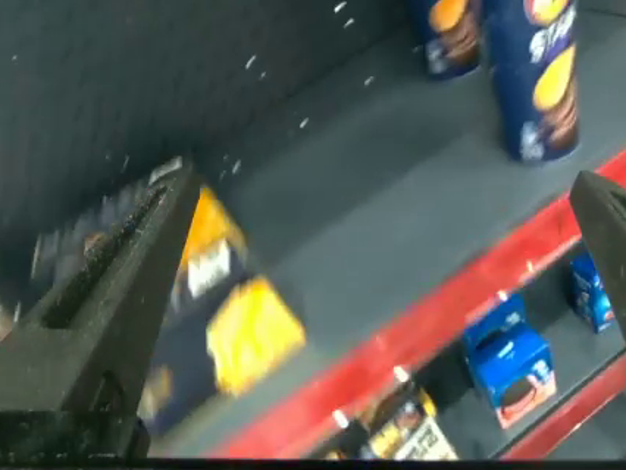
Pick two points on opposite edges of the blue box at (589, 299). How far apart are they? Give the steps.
Actual span ≈ 11.4 cm
Edge pixels: (573, 259), (601, 329)
Span in the image = √((601 − 573)² + (329 − 259)²) = 75 px
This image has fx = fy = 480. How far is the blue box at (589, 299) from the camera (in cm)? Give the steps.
Depth = focal length × actual span / span in the image = 480 × 11.4 / 75 = 73.0 cm
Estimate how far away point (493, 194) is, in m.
0.420
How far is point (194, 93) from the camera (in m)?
0.503
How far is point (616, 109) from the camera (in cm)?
45.3
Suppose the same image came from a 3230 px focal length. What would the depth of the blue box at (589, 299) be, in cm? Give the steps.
Depth = focal length × actual span / span in the image = 3230 × 11.4 / 75 = 491.0 cm
